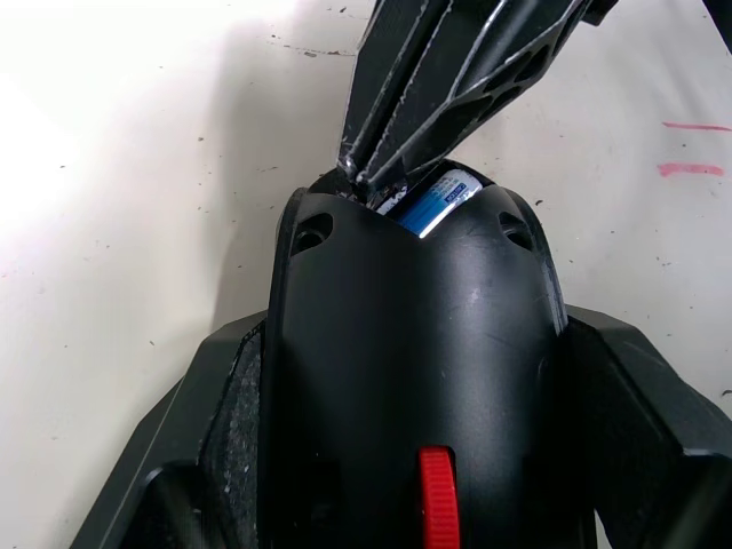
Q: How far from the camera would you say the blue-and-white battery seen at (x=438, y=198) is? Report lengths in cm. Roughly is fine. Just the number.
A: 9
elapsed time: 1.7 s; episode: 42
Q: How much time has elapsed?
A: 1.7 s
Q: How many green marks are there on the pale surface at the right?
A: The marks there are red, not green.
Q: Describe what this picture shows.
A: A black gripper with a red ribbed strip is over a scuffed white surface, with a blue-and-white cylinder partly visible by its fingertips.
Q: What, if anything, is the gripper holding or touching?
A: A blue-and-white cylinder that looks like a battery is at the gripper's fingertips.
